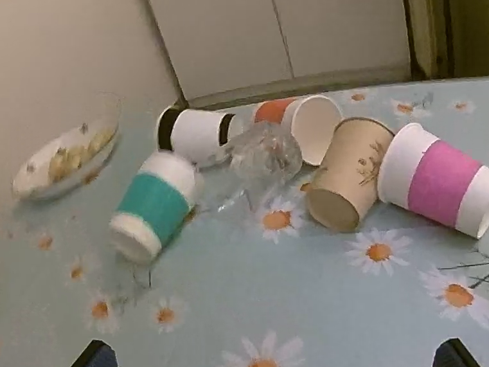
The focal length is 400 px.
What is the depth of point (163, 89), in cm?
160.3
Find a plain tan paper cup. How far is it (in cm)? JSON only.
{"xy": [342, 188], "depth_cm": 30.5}
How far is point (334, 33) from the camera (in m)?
1.419
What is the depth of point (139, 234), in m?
0.339
